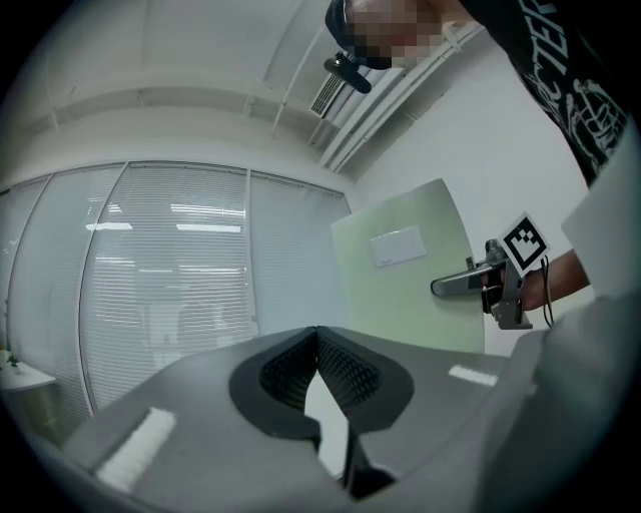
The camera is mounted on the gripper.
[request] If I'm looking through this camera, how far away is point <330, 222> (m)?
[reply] 1.38 m
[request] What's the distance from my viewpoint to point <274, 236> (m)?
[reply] 1.03 m
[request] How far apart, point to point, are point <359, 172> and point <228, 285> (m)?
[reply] 2.05 m
